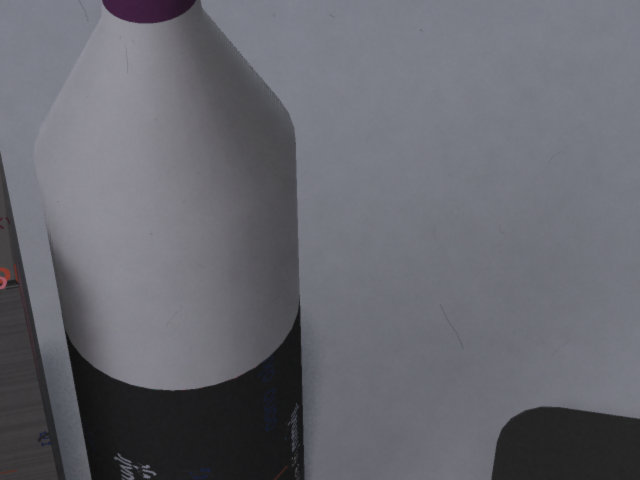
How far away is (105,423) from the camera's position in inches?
24.09

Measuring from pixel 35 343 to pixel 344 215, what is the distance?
0.922ft

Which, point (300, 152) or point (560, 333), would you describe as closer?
point (560, 333)

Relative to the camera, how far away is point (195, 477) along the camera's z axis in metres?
0.619

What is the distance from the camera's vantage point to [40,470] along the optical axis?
0.602 meters

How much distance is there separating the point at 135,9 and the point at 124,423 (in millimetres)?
173

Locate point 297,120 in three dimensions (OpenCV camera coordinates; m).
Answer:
(-0.012, -0.066, 0.914)

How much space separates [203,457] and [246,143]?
0.455ft

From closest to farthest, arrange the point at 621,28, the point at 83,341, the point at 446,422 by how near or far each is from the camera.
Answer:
the point at 83,341
the point at 446,422
the point at 621,28

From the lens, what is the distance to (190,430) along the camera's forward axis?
599 millimetres

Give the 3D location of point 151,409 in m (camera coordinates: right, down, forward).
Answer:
(-0.060, 0.061, 0.591)

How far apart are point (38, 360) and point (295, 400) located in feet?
0.324

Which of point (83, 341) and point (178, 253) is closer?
point (178, 253)

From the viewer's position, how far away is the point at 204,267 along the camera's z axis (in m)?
0.540

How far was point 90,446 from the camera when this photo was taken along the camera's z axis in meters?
0.641

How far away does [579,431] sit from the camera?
74.9 centimetres

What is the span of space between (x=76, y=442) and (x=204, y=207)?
26.6 cm

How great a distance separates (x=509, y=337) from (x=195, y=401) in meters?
0.255

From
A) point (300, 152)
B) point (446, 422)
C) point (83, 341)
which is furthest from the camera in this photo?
point (300, 152)

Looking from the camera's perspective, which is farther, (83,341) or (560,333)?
(560,333)

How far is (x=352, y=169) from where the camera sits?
88.6cm

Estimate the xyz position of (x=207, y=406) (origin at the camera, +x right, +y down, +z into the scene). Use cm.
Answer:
(-4.0, 5.9, 59.1)

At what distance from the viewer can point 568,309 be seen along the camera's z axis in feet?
2.672
